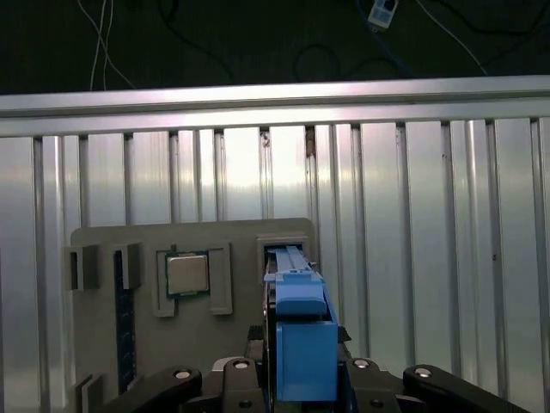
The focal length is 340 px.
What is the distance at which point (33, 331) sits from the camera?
296mm

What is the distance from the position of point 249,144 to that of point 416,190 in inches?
6.00

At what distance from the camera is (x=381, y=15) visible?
1.142 metres

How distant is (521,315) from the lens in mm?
297

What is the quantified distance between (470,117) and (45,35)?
1.365 m

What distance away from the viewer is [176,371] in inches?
4.25

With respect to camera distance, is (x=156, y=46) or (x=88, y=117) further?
(x=156, y=46)

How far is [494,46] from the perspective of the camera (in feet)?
3.793

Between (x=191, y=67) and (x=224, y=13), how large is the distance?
21.5 cm

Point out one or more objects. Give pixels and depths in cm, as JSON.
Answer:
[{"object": "small silver processor chip", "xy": [187, 275], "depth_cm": 27.9}]

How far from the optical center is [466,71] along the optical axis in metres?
1.151

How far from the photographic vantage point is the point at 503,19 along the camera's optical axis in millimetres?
1158

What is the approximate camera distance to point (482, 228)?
30.0 centimetres

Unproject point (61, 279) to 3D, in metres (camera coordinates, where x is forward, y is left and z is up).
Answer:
(0.297, 0.186, -0.060)

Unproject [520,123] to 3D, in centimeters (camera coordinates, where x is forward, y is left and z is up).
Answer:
(30.1, -22.1, 7.7)

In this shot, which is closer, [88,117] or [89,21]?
[88,117]

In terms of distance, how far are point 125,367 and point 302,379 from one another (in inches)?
8.34
